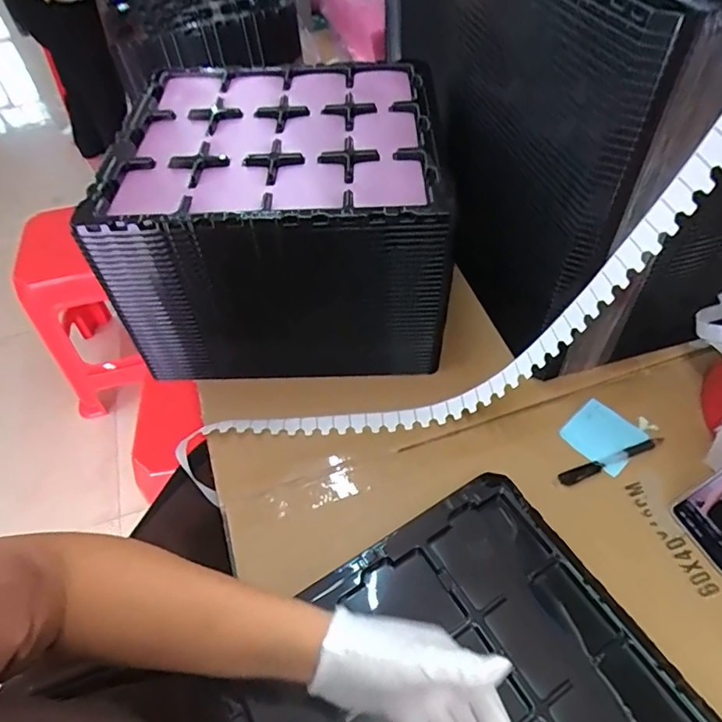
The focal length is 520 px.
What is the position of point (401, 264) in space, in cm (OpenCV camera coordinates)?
(4.1, -9.9, 53.4)

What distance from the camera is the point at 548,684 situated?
445 mm

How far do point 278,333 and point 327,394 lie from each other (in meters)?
0.11

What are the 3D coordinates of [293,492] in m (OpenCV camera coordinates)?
(-0.075, 0.146, 0.575)

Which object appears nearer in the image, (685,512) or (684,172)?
(684,172)

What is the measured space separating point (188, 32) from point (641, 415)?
38.65 inches

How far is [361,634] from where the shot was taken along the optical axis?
0.35 m

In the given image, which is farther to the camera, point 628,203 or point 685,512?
point 685,512

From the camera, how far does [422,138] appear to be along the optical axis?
0.58 meters

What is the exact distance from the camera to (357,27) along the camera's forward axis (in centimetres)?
108.9

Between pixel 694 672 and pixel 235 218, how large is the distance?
0.59m

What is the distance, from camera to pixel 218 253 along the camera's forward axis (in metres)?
0.53

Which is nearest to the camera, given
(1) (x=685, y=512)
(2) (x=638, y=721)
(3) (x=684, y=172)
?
(3) (x=684, y=172)

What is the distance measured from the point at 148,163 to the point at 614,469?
596 millimetres

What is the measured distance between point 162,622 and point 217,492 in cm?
24.5

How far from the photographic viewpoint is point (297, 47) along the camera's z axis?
1.04 metres

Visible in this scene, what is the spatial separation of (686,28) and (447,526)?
0.45 m

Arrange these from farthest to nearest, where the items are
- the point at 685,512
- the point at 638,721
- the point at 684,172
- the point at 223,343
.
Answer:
1. the point at 223,343
2. the point at 685,512
3. the point at 638,721
4. the point at 684,172

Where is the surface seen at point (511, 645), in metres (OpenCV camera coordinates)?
(0.135, 0.256, 0.466)

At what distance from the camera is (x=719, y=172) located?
36.3cm

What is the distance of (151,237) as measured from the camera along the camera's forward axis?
49.5 centimetres

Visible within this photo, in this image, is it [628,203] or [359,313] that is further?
[359,313]

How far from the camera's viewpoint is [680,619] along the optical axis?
495 mm
